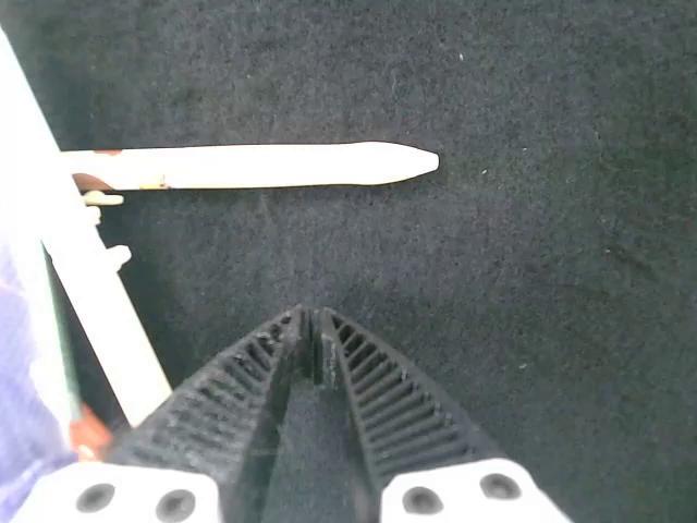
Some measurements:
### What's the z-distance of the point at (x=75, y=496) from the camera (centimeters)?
7.3 centimeters.

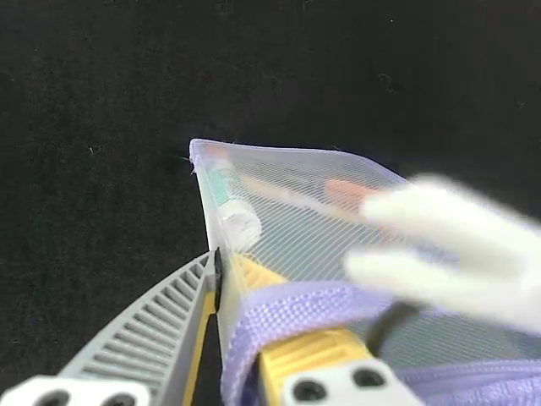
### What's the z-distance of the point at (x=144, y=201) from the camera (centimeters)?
25.5 centimeters.

